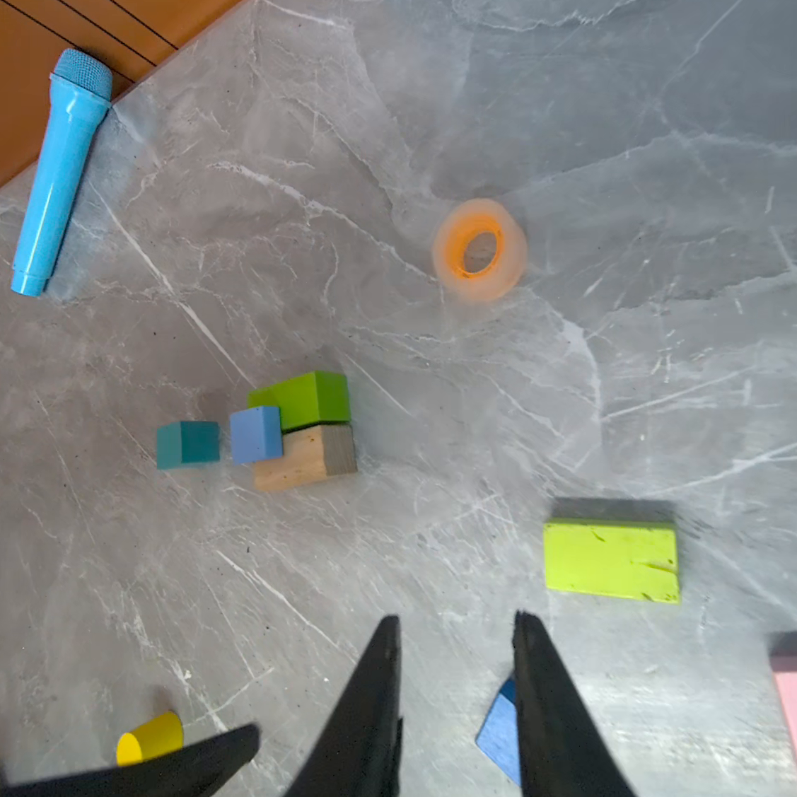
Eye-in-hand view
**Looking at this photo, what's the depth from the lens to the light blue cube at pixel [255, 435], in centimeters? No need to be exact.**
It's about 29 cm away.

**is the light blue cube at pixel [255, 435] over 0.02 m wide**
Yes

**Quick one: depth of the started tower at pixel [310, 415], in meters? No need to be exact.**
The started tower at pixel [310, 415] sits about 0.29 m away.

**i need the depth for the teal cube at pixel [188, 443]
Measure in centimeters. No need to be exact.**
It's about 35 cm away.

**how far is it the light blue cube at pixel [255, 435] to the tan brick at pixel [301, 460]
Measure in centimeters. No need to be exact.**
My estimate is 3 cm.

